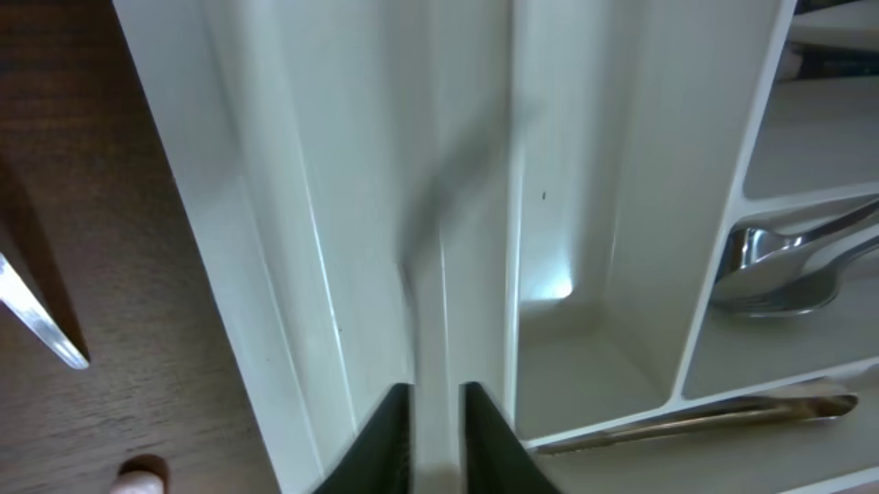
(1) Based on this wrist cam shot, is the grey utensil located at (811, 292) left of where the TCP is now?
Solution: No.
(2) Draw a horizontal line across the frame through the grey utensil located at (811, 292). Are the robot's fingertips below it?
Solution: Yes.
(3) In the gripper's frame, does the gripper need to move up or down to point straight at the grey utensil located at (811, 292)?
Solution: down
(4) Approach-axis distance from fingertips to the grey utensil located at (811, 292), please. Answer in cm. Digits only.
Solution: 13.8
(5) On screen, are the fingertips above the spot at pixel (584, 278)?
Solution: No.
